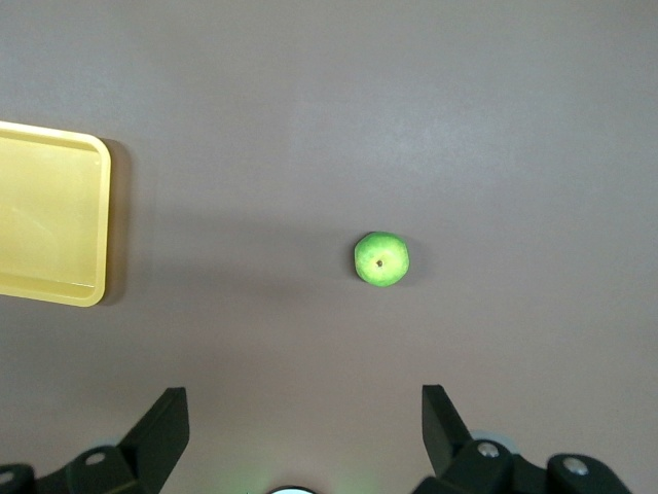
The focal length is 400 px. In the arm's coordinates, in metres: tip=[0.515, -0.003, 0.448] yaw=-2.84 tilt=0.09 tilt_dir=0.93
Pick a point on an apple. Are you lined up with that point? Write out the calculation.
Apple: pixel (382, 257)
Spot straight below the gripper: (342, 238)
Gap right in the image ≈ 0.058 m
Gap up in the image ≈ -0.018 m
Image right, in the arm's axes = (cos(yaw), sin(yaw)) = (cos(-2.84), sin(-2.84)) = (-0.955, -0.297)
Image up, in the arm's axes = (-sin(yaw), cos(yaw)) = (0.297, -0.955)
Move = gap right × image right + gap up × image up = 0.058 × (-0.955, -0.297) + (-0.018) × (0.297, -0.955) = (-0.061, 0.000) m
Goal = tip + move = (0.515, -0.003) + (-0.061, 0.000) = (0.454, -0.003) m
Length of the move = √((-0.061)² + 0.000²) = 0.061 m
Lined up (within 0.02 m)? 0.061 ≥ 0.02, so no
